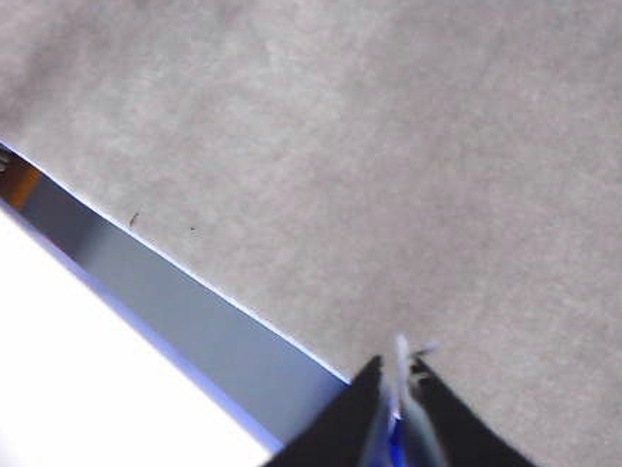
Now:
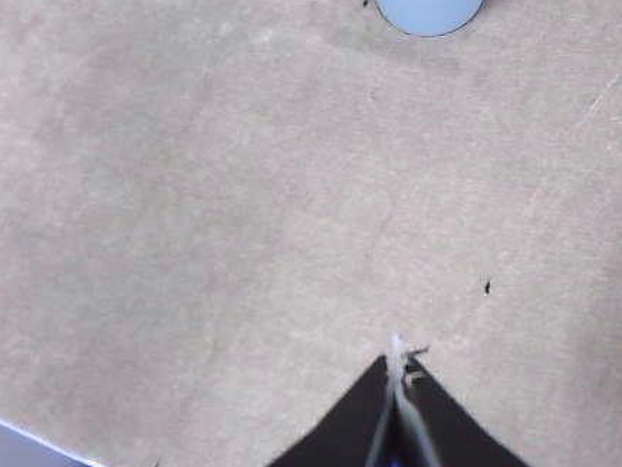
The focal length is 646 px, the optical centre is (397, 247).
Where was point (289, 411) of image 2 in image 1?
[556, 380]
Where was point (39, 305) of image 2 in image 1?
[332, 242]
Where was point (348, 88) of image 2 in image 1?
out of view
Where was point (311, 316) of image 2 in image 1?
[588, 286]
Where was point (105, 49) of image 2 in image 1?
[406, 5]
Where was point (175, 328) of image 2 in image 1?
[450, 279]
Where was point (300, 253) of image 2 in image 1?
[583, 219]
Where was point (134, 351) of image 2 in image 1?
[410, 296]
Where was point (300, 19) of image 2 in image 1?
out of view
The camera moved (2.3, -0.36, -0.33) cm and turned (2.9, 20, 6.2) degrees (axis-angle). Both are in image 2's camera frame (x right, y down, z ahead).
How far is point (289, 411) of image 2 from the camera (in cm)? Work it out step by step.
In image 1: (556, 380)
Lens distortion: small
With the camera's turn undone = (556, 380) rotated by (-2.9, -20, -6.2) degrees = (343, 405)
Shift in x = 343 - 289 = 54 px
Pixels from centre = 343 - 397 = -54 px
Depth = (focal length × move right - pixels from centre × move ahead) / shift = (646 × 2.3 - (-54) × (-0.33)) / 54 = (1485.8 - 17.82) / 54 = 1467.98 / 54 = 27.2 cm
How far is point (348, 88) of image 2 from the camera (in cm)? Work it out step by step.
In image 1: out of view, so can't triangulate
Depth by eye ≈ 32.3 cm
